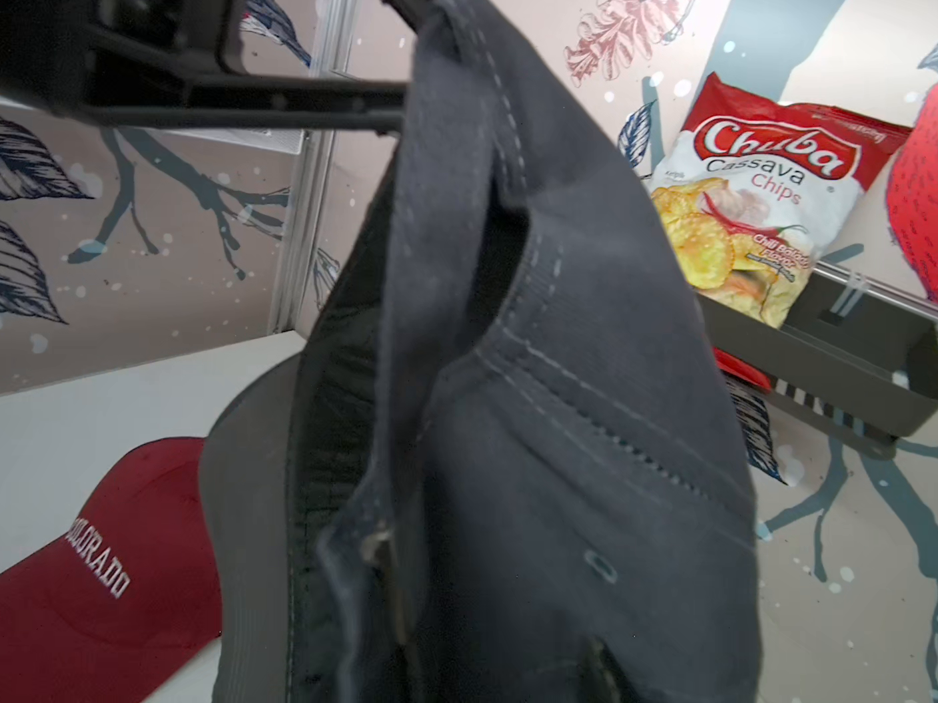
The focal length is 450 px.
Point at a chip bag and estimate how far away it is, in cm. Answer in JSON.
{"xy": [767, 171], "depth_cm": 39.9}
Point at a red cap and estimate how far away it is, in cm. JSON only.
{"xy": [91, 620], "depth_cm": 32.5}
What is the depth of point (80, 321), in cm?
61.5
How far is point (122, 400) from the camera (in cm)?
56.5
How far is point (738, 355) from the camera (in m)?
0.361
